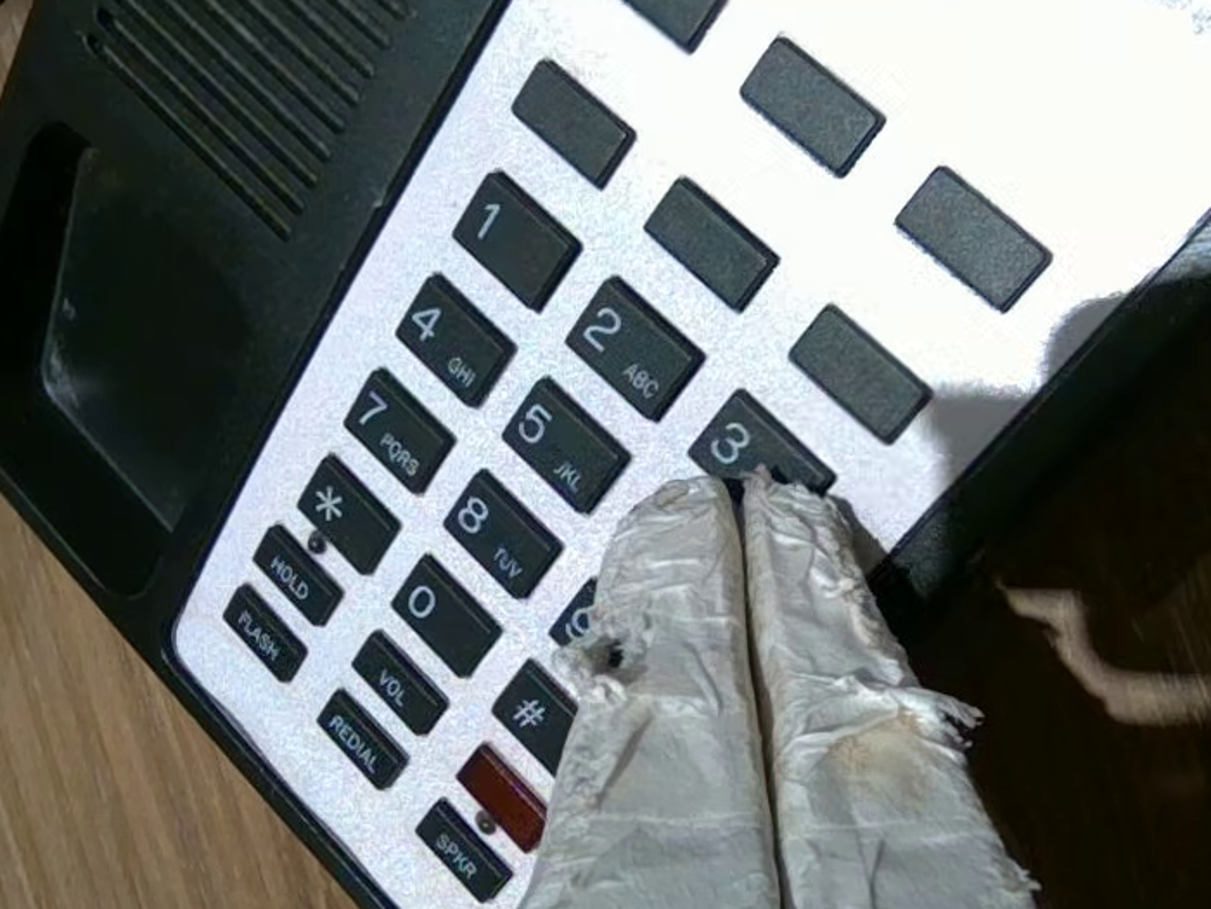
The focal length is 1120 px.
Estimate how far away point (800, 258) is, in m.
0.11
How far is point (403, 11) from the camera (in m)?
0.13
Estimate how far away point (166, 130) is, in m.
0.14
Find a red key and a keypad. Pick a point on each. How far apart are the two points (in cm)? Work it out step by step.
Red key: at (499, 788), depth ≈ 14.6 cm
Keypad: at (637, 350), depth ≈ 12.3 cm
Offset in the image plane ≈ 5.5 cm
Depth offset = 14.6 - 12.3 = 2.3 cm
Distance = sqrt(offset in the image plane^2 + depth offset^2) = sqrt(5.5^2 + 2.3^2) = 6.0 cm
